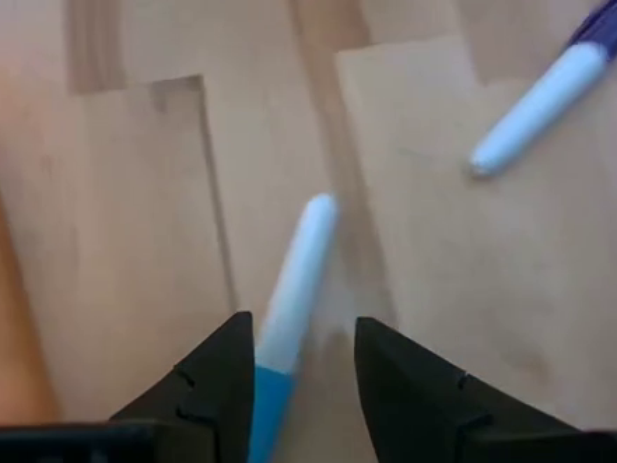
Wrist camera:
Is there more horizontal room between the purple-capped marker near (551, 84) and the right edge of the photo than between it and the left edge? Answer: no
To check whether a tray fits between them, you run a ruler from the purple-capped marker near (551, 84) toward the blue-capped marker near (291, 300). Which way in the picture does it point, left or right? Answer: left
